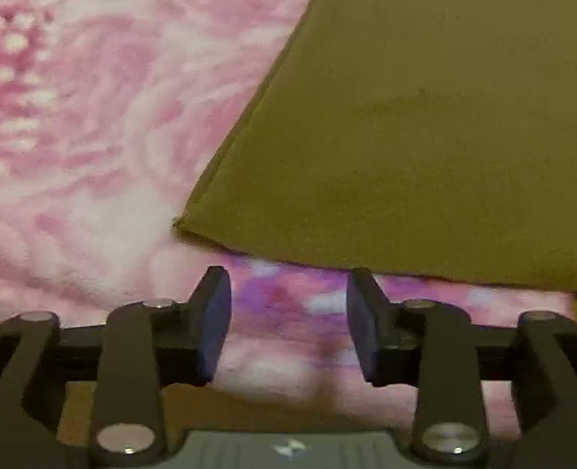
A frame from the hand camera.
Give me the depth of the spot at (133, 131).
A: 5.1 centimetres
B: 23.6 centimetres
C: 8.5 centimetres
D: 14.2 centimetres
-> B
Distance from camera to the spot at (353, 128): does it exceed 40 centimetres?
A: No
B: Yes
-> A
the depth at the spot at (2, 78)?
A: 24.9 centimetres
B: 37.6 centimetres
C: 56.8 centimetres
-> A
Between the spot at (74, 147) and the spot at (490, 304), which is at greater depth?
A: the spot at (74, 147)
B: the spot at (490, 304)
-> A
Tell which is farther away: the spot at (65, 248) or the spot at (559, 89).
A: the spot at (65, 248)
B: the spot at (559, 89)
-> B
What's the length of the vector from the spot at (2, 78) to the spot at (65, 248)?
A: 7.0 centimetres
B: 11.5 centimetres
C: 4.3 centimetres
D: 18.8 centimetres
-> B
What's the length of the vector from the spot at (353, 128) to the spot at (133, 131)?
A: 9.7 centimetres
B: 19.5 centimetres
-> A
